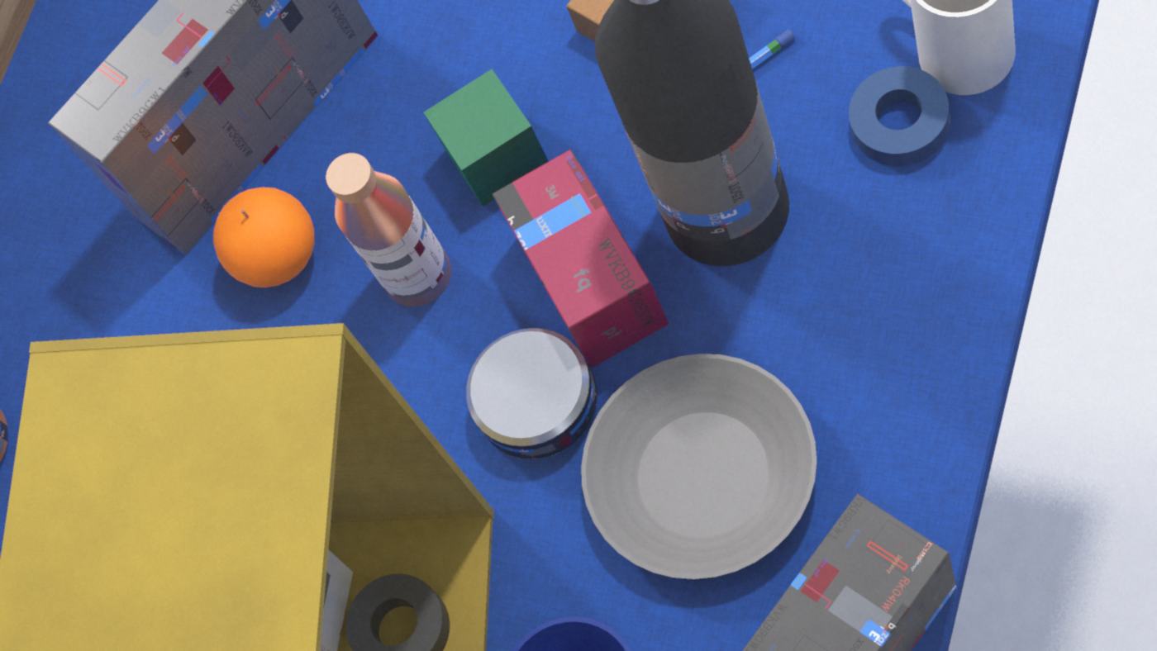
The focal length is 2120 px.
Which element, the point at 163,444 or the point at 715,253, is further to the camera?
the point at 715,253

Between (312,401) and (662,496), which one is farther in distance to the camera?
(662,496)

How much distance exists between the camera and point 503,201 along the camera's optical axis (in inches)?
56.75

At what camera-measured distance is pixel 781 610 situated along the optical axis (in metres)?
1.282

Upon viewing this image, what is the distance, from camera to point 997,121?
1463 millimetres

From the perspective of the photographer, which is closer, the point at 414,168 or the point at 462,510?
the point at 462,510

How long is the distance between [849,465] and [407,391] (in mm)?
314

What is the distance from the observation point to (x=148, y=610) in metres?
1.103

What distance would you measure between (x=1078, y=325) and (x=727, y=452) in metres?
1.047

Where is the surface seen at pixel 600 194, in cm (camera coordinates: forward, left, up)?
(150.9, -1.6, 9.3)

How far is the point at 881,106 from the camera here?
1478 millimetres

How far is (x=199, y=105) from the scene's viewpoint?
4.858ft

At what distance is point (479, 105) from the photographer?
1492mm

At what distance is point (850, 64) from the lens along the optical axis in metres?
1.506

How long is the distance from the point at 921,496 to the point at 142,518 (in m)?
0.514

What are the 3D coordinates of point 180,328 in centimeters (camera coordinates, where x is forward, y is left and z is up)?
(154.1, 28.9, -0.2)

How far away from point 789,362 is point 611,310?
12.7 centimetres
